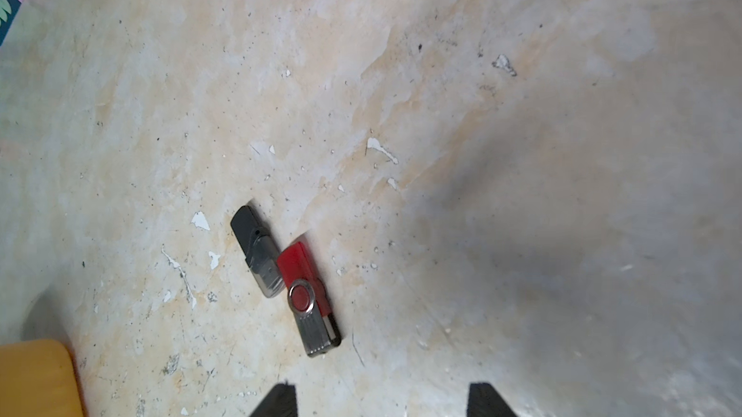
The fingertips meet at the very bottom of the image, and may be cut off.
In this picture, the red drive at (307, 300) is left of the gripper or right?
Left.
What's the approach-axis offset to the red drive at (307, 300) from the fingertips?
6.8 cm.
